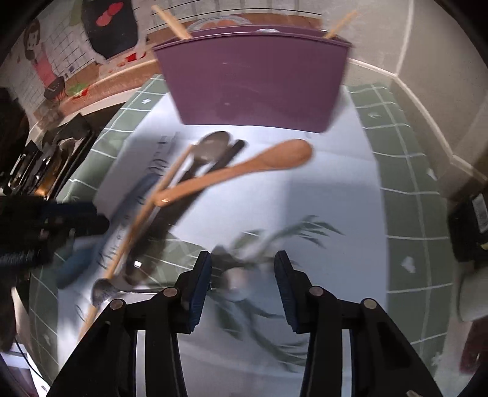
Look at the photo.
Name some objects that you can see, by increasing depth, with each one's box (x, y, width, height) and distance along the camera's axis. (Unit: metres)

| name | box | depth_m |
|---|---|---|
| metal spoon | [91, 278, 81, 31] | 0.111 |
| purple plastic bin | [154, 25, 197, 108] | 0.132 |
| white paper sheet | [58, 90, 329, 307] | 0.148 |
| wooden spoon | [154, 139, 159, 68] | 0.157 |
| metal spoon | [179, 131, 51, 51] | 0.180 |

